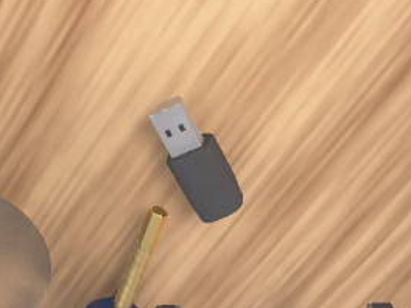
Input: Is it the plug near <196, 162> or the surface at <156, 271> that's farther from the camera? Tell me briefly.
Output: I think the surface at <156, 271>.
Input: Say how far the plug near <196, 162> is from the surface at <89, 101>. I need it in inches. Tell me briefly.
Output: Straight line: 1.3 inches.
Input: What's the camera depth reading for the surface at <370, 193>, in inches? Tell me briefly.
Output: Around 6.0 inches.
